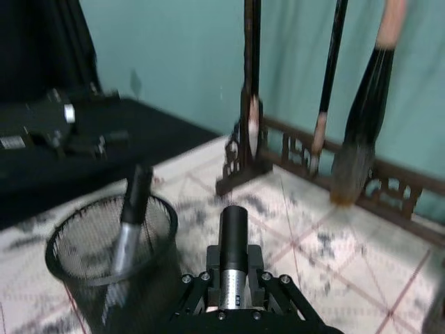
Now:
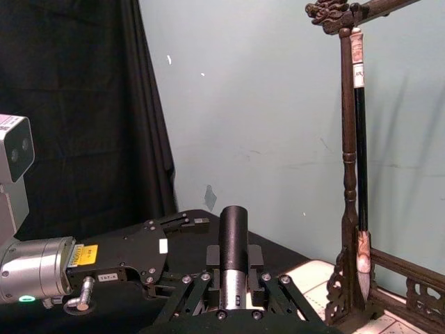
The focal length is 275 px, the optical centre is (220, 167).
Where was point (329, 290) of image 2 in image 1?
[227, 151]
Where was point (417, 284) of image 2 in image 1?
[289, 138]
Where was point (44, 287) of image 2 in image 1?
out of view
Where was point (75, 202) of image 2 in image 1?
out of view
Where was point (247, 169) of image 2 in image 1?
[168, 50]
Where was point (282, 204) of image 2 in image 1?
[202, 86]
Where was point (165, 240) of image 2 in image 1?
[72, 108]
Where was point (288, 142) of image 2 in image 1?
[207, 19]
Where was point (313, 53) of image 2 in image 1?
out of view
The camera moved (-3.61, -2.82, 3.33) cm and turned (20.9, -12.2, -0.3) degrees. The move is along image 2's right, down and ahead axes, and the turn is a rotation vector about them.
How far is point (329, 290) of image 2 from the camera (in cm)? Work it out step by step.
In image 1: (227, 151)
Lens distortion: small
Without the rotation = (227, 151) rotated by (-20.9, 12.2, 0.3) degrees = (289, 256)
Parallax in x = 289 - 329 = -40 px
Pixels from centre = 289 - 220 = 69 px
Depth = (focal length · move right - pixels from centre · move ahead) / parallax = (275 · (-3.61) - 69 · 3.33) / (-40) = (-992.75 - 229.77) / (-40) = -1222.52 / (-40) = 30.6 cm
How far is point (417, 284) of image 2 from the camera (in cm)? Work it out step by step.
In image 1: (289, 138)
Lens distortion: small
Without the rotation = (289, 138) rotated by (-20.9, 12.2, 0.3) degrees = (360, 243)
Parallax in x = 360 - 417 = -57 px
Pixels from centre = 360 - 220 = 140 px
Depth = (focal length · move right - pixels from centre · move ahead) / parallax = (275 · (-3.61) - 140 · 3.33) / (-57) = (-992.75 - 466.2) / (-57) = -1458.95 / (-57) = 25.6 cm
